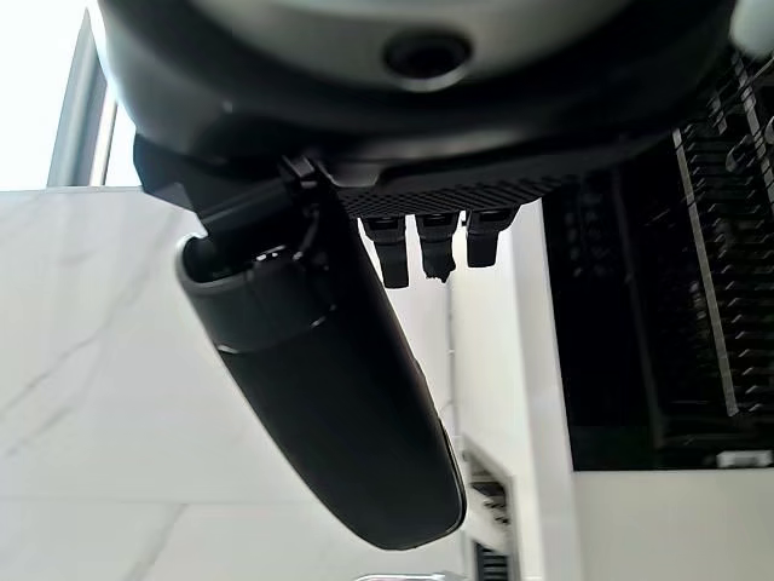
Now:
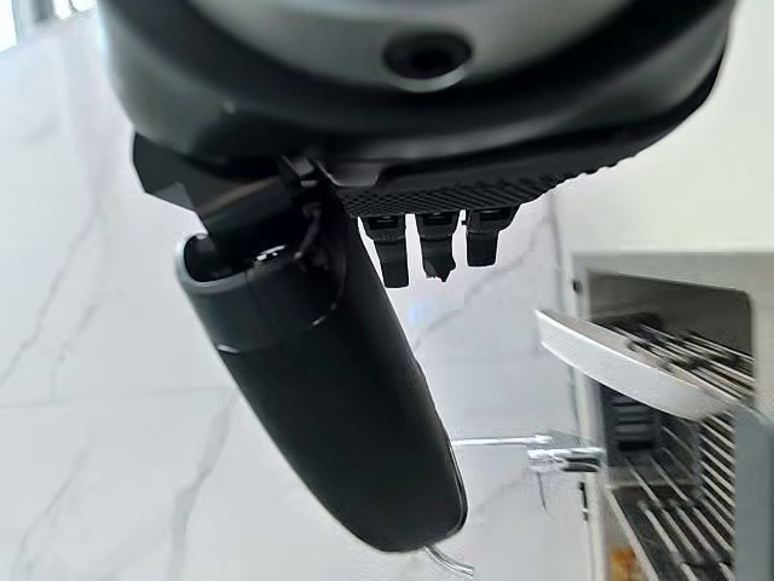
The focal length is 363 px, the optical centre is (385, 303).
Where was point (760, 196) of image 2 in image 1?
[503, 465]
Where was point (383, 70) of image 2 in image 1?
on the gripper
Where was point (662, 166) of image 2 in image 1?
[484, 424]
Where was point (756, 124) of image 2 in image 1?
[502, 436]
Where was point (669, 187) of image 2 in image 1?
[486, 437]
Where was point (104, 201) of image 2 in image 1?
[100, 323]
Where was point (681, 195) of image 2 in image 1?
[489, 445]
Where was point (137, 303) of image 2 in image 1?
[96, 416]
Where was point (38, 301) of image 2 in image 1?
out of view
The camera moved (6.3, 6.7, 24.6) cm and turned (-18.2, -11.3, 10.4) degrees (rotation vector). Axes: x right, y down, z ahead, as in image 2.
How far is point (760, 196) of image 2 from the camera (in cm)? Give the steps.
Same point in image 1: (503, 465)
Lens distortion: small
With the camera's turn undone = (503, 465) rotated by (18.2, 11.3, -10.4) degrees = (594, 319)
Disparity in x = 594 - 760 = -166 px
Pixels from centre = 594 - 385 = 209 px
Depth = (focal length × move right - pixels from centre × move ahead) / disparity = (363 × 6.3 - 209 × 24.6) / (-166) = (2286.9 - 5141.4) / (-166) = -2854.5 / (-166) = 17.2 cm
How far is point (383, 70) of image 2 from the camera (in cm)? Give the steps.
Same point in image 1: it moves with the camera, so can't triangulate
Estimated depth ≈ 4.3 cm
